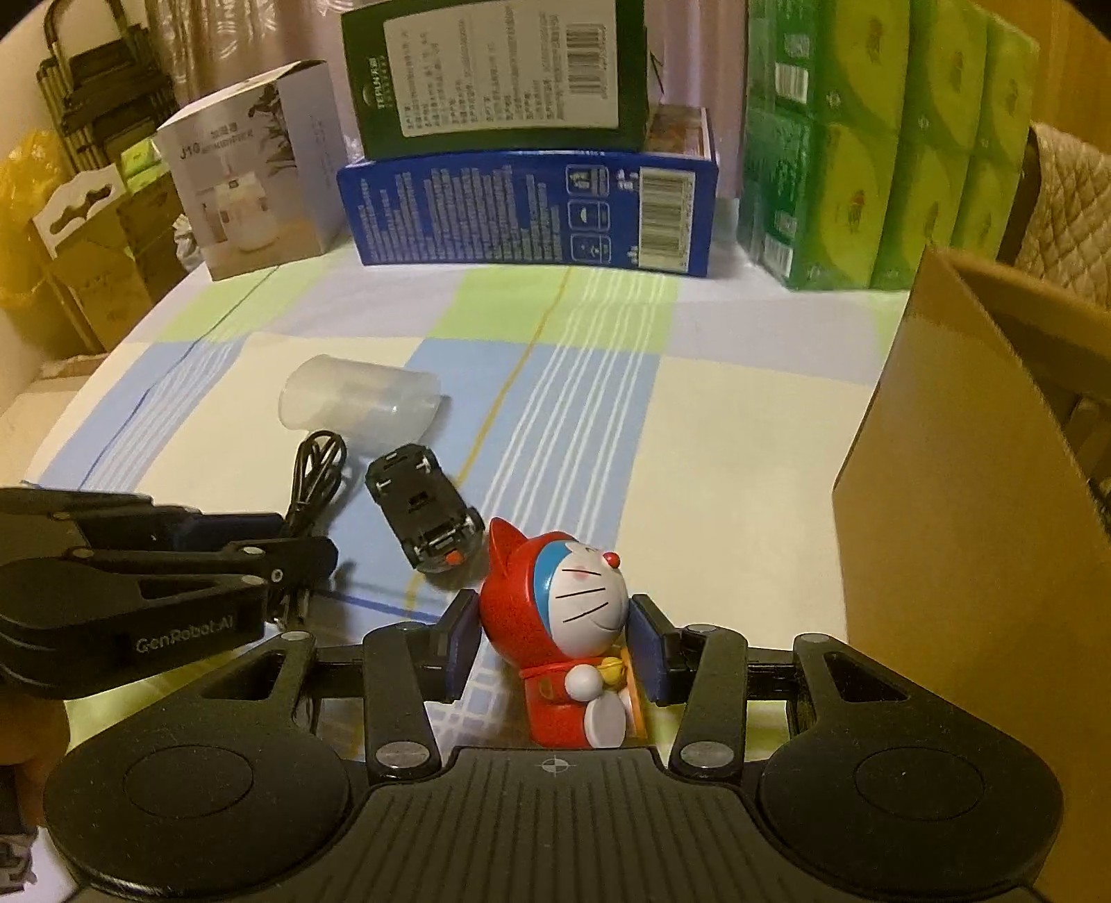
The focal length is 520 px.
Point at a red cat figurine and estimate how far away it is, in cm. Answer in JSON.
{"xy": [553, 600], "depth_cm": 12.1}
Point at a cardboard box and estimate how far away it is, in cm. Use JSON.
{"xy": [256, 151], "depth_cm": 31.5}
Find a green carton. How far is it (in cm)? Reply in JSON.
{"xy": [928, 183], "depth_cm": 25.5}
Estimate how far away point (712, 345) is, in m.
0.285
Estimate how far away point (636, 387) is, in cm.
26.5
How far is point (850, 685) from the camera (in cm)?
7.4
